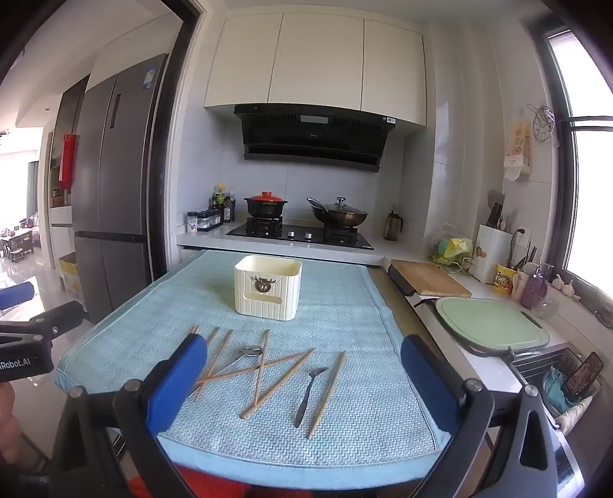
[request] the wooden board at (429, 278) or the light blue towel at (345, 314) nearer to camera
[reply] The light blue towel
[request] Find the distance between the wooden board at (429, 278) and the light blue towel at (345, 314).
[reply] 0.357 m
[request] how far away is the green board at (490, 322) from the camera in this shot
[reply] 0.471 m
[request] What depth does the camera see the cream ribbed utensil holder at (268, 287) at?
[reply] 0.557 m
